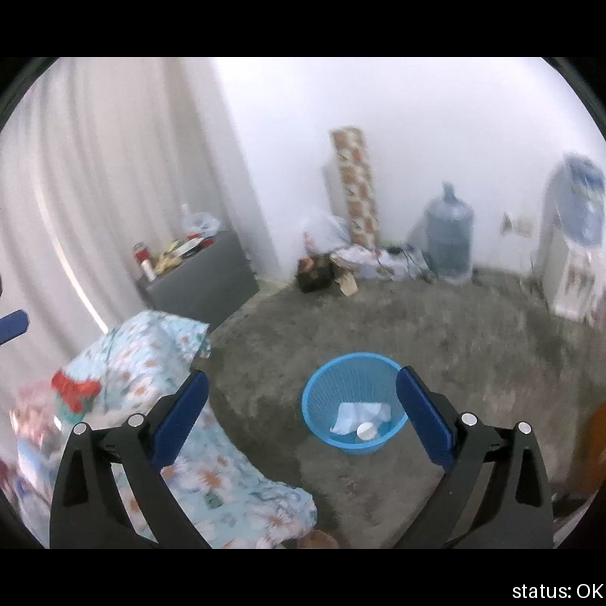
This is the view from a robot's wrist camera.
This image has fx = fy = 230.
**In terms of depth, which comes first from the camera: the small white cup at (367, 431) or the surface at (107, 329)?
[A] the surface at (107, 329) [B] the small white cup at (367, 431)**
[B]

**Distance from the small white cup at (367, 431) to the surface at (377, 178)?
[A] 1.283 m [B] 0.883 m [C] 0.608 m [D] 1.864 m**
[A]

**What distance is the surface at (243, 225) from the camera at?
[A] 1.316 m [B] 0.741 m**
[A]

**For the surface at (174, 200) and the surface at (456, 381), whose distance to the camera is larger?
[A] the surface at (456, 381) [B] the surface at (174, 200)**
[B]

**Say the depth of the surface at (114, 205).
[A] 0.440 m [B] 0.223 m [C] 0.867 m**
[C]

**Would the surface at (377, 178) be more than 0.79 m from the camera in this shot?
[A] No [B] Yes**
[B]

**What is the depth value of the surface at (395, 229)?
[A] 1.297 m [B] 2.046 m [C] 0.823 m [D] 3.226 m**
[A]

